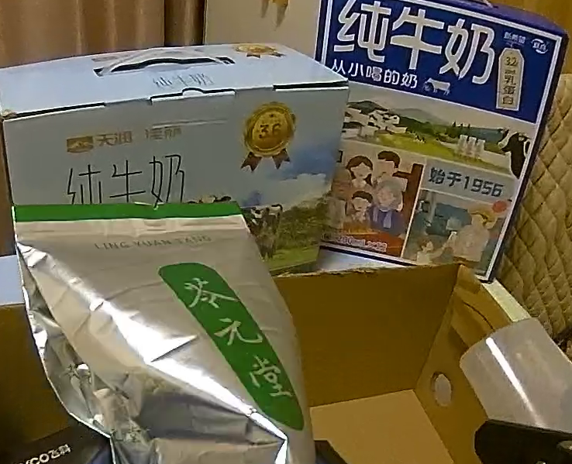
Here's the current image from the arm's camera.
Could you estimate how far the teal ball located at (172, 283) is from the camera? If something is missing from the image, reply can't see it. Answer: can't see it
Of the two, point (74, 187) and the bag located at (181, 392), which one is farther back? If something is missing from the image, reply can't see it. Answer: Point (74, 187).
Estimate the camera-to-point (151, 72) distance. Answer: About 0.425 m.
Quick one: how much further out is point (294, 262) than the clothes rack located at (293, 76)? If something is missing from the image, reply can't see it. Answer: can't see it
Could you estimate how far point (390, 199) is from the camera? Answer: About 0.570 m.
